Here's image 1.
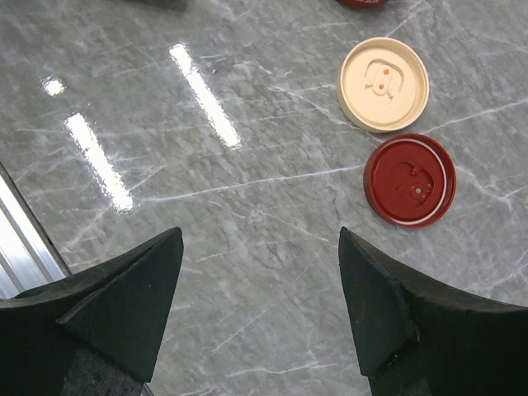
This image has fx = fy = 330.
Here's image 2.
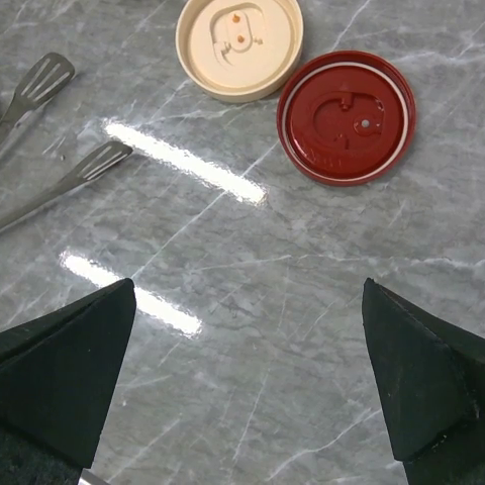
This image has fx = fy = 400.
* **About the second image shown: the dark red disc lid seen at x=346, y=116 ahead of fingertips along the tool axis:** 230 mm
